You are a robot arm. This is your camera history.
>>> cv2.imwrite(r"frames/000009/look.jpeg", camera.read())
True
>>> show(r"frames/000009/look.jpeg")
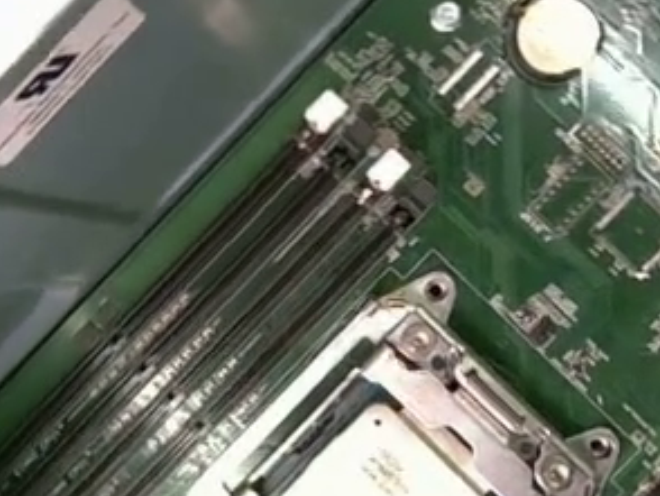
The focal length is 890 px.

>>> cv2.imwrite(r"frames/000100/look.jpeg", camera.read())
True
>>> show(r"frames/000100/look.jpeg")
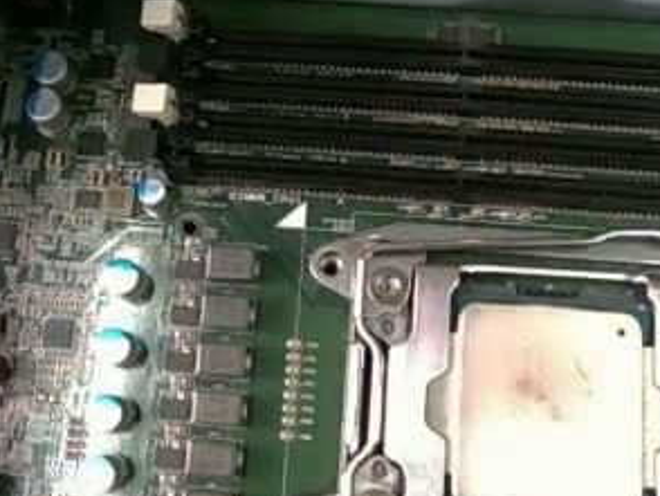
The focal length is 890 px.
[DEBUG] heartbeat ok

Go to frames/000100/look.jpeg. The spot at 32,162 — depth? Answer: 20.2 cm
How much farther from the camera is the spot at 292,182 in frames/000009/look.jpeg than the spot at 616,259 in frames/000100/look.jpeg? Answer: 2.9 cm
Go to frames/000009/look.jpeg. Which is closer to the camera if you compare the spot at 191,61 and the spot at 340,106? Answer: the spot at 191,61
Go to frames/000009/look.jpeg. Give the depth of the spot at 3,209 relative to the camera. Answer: 14.1 cm
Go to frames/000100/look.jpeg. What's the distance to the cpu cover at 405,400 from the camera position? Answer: 18.5 cm
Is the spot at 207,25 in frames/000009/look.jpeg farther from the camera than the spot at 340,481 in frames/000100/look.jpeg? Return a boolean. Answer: false
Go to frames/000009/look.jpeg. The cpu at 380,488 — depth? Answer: 21.8 cm
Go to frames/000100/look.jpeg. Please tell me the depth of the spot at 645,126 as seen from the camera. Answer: 20.1 cm
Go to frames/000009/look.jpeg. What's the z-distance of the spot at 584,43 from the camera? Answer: 21.9 cm
